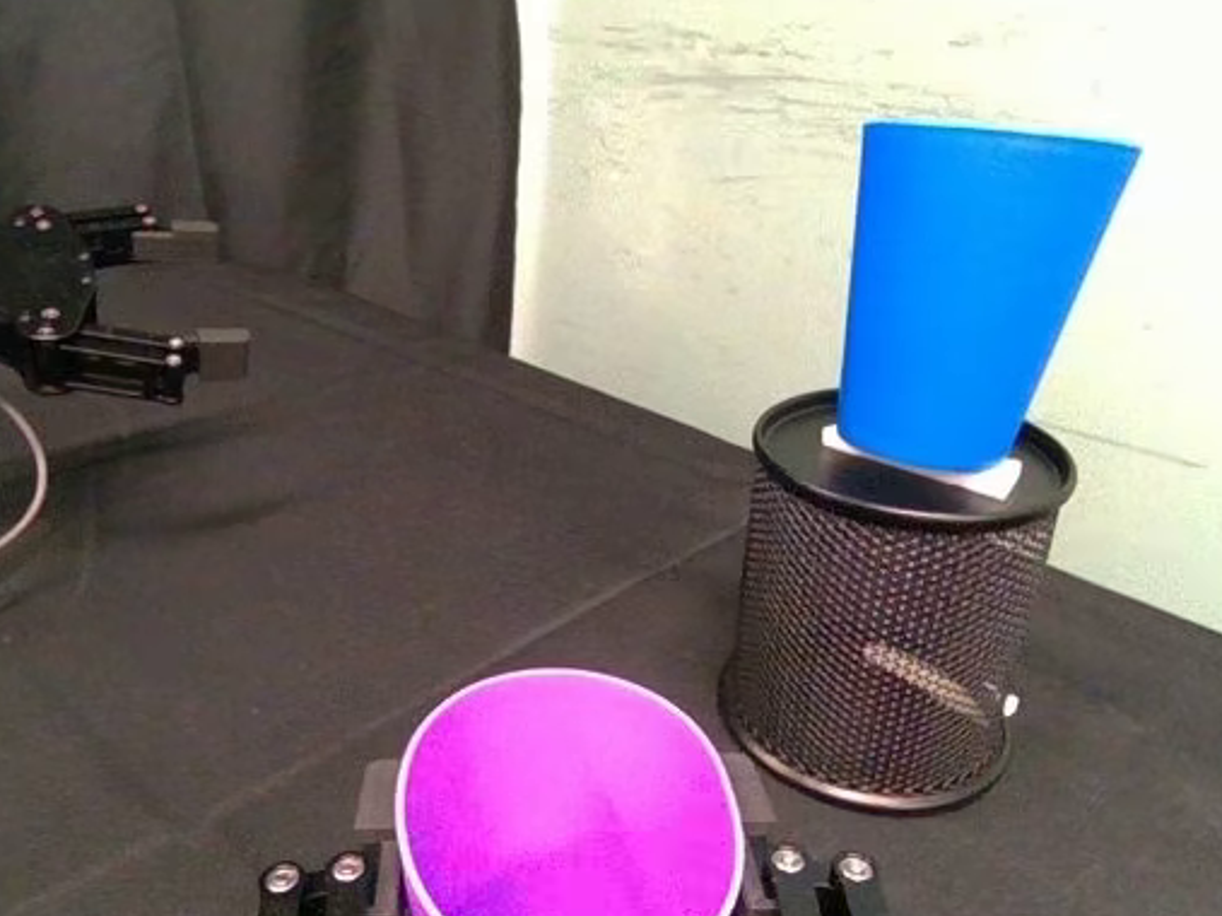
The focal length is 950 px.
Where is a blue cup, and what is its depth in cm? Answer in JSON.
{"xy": [979, 225], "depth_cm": 20.9}
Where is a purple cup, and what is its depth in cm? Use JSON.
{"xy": [572, 844], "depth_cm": 17.1}
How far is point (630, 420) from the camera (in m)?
0.54
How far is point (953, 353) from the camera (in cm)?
22.5
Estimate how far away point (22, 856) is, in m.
0.25
